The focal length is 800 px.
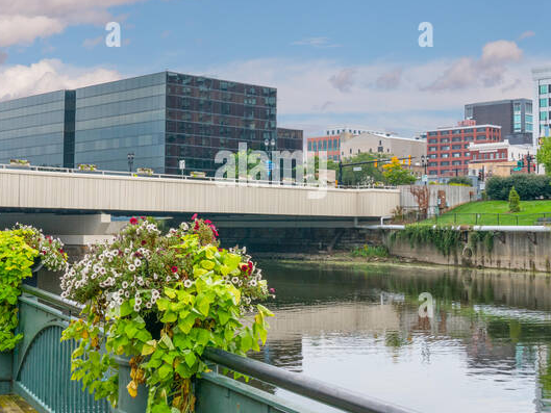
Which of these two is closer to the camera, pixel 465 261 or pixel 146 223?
pixel 146 223

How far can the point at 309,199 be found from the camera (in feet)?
222

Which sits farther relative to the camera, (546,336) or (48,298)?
(546,336)

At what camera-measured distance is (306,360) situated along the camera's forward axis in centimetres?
2083

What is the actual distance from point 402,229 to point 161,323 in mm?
61723

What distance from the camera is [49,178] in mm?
55480

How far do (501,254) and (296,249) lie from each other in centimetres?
2735

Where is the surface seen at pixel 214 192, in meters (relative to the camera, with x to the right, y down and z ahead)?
(-4.79, -1.03, 62.06)

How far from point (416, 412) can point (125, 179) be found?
57.7 m

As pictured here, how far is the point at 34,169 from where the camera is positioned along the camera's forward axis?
55.7 m

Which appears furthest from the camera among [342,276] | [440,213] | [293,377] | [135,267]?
[440,213]

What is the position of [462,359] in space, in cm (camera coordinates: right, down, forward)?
(494, 404, 2099)

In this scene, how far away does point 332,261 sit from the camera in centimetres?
6808

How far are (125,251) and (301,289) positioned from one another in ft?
127

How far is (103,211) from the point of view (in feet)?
196

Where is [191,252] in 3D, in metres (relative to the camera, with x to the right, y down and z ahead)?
(-0.46, 0.25, 4.38)

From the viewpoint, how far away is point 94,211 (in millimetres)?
59640

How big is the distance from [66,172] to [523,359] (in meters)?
42.3

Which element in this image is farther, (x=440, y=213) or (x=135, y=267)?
(x=440, y=213)

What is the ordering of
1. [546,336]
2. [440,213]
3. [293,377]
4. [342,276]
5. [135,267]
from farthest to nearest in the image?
[440,213] → [342,276] → [546,336] → [135,267] → [293,377]

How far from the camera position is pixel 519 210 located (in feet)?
224

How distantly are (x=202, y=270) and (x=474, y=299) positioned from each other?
1380 inches

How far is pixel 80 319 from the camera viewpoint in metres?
5.06
